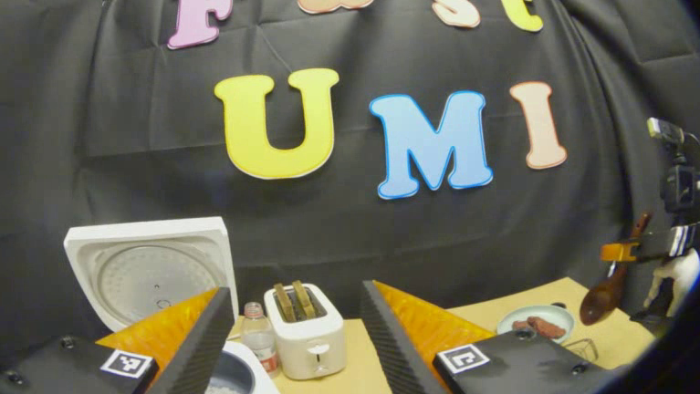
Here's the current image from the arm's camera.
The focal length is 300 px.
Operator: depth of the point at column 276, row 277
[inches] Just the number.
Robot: 33.2
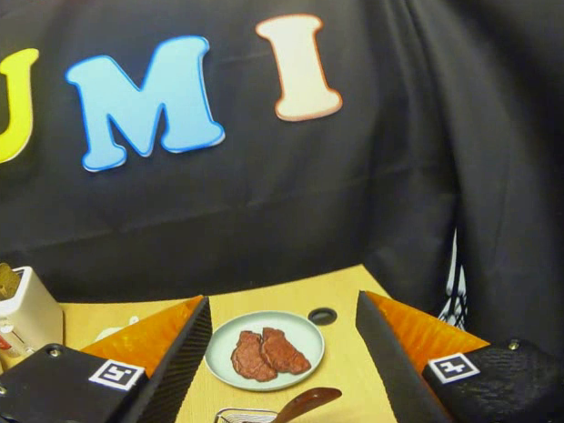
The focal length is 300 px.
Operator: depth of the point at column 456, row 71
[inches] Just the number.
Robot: 20.2
